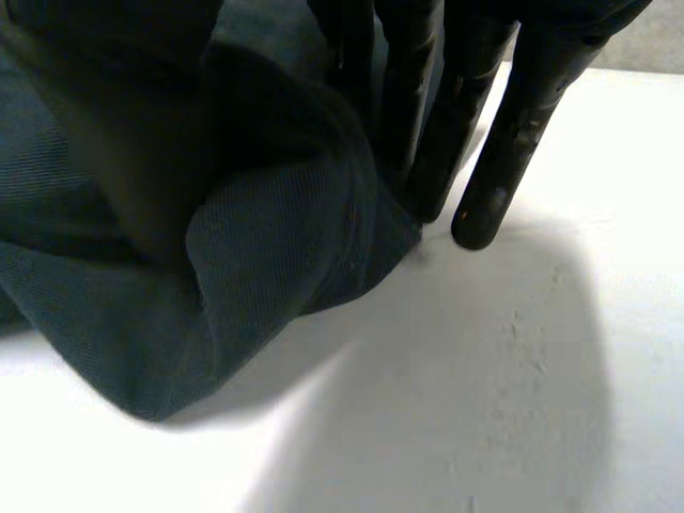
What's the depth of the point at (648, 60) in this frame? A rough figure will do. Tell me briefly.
The camera is 0.50 meters from the point at (648, 60).
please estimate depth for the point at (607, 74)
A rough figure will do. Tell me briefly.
0.49 meters or so.
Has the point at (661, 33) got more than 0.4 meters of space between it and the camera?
Yes.
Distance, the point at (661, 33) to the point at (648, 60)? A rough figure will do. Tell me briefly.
Around 0.03 meters, point to point.
